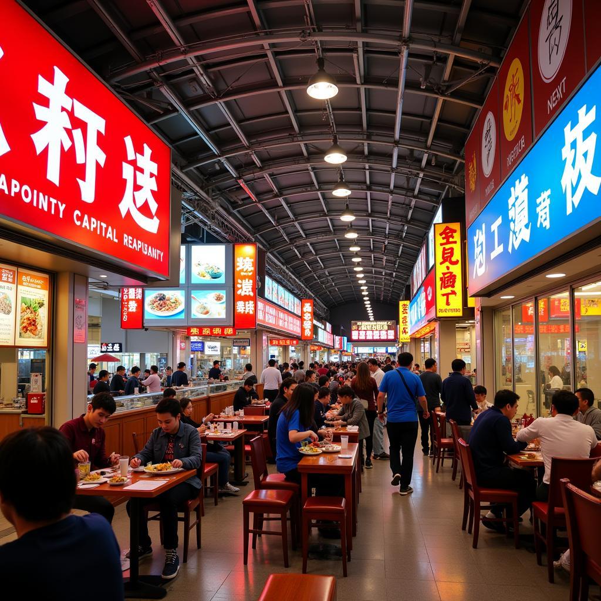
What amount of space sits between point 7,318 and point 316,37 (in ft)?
19.0

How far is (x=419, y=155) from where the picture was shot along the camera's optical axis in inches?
550

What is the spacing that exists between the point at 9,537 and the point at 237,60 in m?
7.73

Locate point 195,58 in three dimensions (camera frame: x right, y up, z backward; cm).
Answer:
(-173, 396, -889)

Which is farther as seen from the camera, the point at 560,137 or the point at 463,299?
the point at 463,299

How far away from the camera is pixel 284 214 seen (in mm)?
19859

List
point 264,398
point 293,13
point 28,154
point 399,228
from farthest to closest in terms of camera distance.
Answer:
point 399,228 → point 264,398 → point 293,13 → point 28,154

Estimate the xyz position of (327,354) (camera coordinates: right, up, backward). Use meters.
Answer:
(2.94, -5.97, -59.62)

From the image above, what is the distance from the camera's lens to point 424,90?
9.99 m

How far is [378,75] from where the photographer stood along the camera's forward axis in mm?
10148

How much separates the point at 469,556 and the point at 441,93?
778cm

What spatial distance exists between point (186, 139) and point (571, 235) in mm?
9497

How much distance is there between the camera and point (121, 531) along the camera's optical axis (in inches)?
243

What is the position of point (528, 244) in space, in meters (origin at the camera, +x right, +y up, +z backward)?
(2.56, 0.63, -6.09)

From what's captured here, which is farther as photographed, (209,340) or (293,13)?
(209,340)

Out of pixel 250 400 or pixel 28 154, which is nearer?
pixel 28 154

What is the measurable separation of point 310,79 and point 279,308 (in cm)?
1414

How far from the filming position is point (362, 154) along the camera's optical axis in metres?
14.0

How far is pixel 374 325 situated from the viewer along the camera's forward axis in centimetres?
4322

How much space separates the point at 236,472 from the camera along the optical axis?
27.8 ft

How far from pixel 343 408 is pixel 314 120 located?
6.78 metres

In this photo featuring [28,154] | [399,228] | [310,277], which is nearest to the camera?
[28,154]

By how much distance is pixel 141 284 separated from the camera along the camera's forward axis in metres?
7.87
